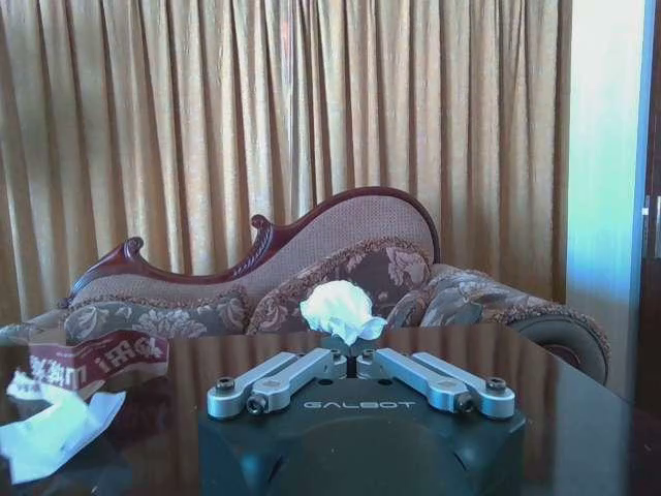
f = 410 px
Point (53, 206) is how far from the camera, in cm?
Roughly 226.3 cm from the viewpoint.
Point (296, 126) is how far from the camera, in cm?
Roughly 228.4 cm from the viewpoint.
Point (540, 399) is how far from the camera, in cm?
Roughly 42.1 cm from the viewpoint.
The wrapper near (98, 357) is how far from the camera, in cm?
Roughly 45.1 cm from the viewpoint.
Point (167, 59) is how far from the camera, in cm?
Roughly 220.7 cm from the viewpoint.
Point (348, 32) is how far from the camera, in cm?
Roughly 228.0 cm from the viewpoint.
